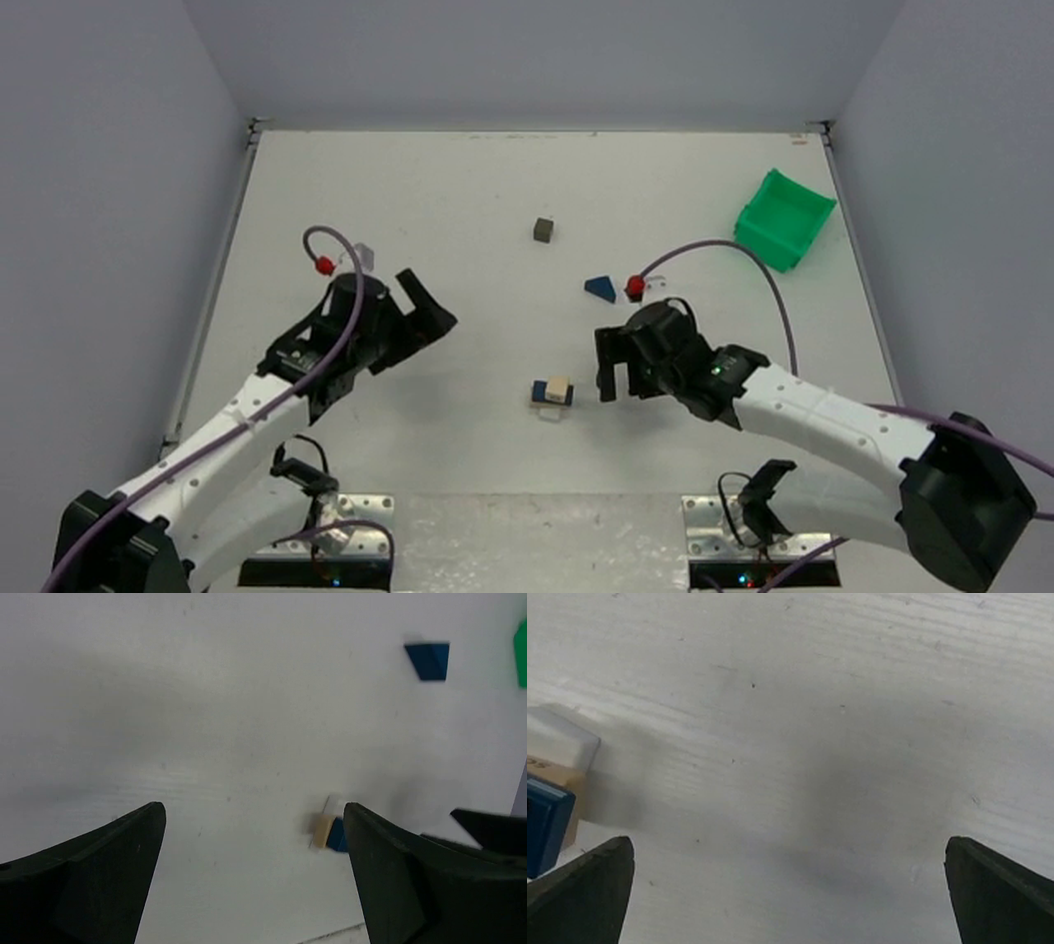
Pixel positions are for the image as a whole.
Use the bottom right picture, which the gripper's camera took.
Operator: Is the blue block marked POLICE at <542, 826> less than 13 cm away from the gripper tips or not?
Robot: yes
